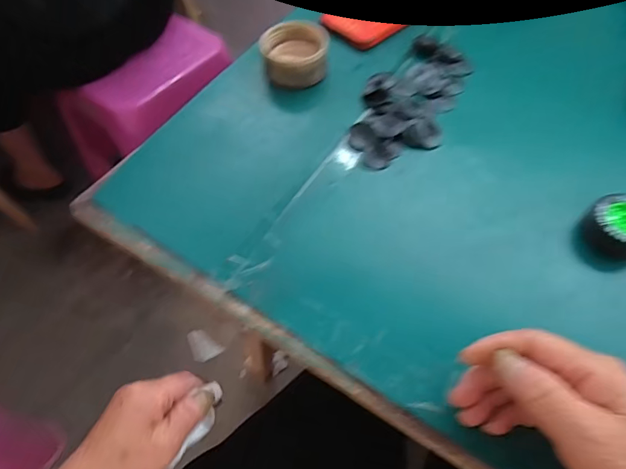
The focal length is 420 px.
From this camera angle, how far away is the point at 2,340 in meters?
1.055

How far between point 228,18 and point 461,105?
130.8 cm

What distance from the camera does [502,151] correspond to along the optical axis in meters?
0.389

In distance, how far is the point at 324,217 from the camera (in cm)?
34.8

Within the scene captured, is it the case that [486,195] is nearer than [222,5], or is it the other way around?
[486,195]

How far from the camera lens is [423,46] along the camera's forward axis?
0.475 metres

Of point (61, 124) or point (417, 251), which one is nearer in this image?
point (417, 251)

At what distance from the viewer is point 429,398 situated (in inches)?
10.56

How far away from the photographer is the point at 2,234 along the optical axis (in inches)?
45.14

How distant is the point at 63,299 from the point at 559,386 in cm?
119.1

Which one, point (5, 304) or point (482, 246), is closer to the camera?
point (482, 246)

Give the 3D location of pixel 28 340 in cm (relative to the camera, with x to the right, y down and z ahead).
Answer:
(-71.2, 26.4, 106.0)

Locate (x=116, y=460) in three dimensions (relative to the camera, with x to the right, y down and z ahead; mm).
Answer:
(-121, 139, 262)

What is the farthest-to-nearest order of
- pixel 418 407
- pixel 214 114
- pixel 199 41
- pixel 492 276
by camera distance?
pixel 199 41
pixel 214 114
pixel 492 276
pixel 418 407

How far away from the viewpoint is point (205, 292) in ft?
1.031

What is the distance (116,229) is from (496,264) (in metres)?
0.304

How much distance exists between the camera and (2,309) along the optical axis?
3.556ft

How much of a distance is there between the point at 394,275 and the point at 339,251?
0.151ft

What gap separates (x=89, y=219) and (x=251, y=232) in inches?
5.43

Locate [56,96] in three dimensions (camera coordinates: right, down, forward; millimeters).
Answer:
(-556, -299, 920)

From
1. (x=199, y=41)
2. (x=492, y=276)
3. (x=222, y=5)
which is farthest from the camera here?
(x=222, y=5)

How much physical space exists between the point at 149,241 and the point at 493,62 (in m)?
0.400

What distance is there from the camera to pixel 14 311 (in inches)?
42.82
